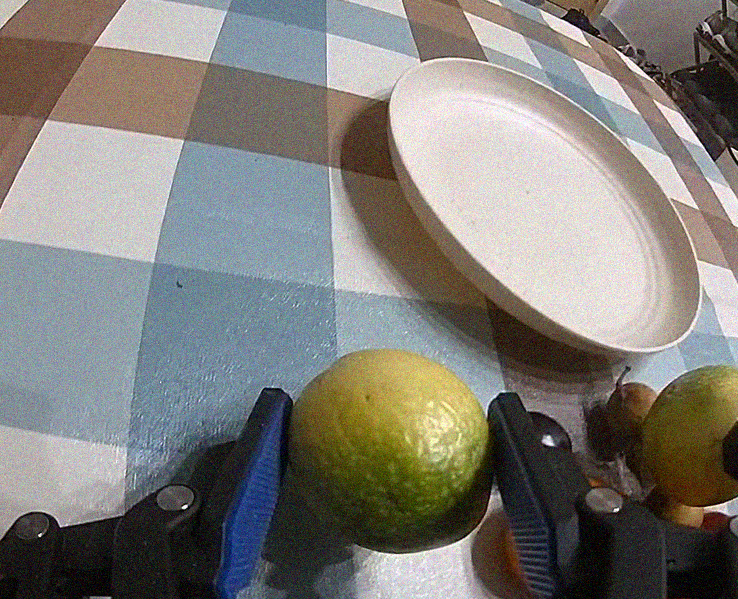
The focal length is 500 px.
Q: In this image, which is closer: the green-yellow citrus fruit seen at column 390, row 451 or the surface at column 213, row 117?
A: green-yellow citrus fruit seen at column 390, row 451
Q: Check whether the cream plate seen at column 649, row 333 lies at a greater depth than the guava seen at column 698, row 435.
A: yes
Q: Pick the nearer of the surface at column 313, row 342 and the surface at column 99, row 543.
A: surface at column 99, row 543
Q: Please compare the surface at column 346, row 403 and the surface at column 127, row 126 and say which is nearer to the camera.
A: surface at column 346, row 403
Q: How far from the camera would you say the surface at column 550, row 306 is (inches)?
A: 9.9
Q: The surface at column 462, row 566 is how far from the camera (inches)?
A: 6.5
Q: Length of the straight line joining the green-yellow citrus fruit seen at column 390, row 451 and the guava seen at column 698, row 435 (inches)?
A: 4.0
